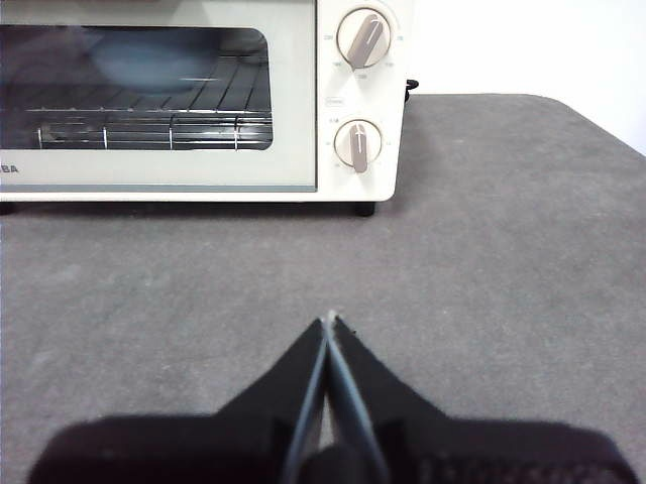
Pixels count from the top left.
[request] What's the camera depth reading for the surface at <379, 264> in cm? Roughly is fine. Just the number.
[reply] 36
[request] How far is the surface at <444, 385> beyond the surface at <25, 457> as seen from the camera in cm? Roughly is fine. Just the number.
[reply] 5
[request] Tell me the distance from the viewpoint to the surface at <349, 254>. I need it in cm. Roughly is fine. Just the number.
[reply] 37
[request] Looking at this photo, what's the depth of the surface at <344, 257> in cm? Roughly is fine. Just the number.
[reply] 36
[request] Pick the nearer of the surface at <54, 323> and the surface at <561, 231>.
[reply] surface at <54, 323>
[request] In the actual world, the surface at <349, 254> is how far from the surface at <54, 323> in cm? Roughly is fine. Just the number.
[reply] 21
